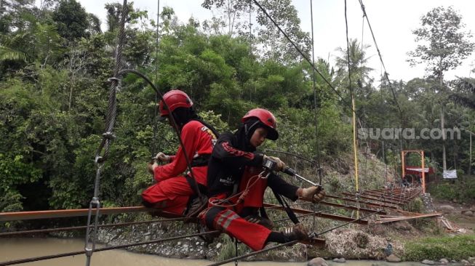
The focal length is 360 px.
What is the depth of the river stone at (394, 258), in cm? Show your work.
Endpoints: (386, 258), (401, 259)
True size ≈ 29.5 cm
Size in pixels = √((401 - 386)² + (259 - 258)²) = 15 px
Distance from the camera = focal length × true size / size in pixels = 360 × 29.5 / 15 = 708.0 cm
